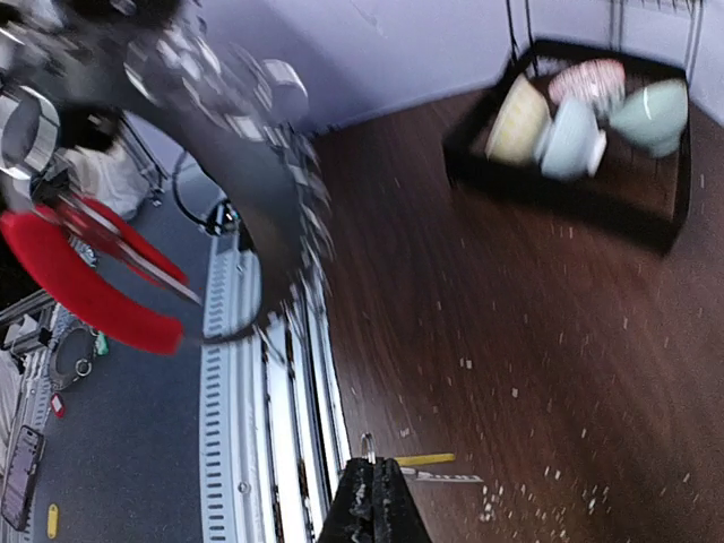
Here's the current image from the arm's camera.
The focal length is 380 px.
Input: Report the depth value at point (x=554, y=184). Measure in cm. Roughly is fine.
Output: 36 cm.
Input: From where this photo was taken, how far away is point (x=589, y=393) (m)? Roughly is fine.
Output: 0.29 m.
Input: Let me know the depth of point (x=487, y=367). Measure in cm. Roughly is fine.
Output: 33 cm.
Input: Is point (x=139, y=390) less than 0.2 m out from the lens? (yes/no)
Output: No.
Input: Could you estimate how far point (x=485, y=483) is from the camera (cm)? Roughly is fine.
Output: 27 cm.
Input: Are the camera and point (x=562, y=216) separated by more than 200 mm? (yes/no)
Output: Yes.
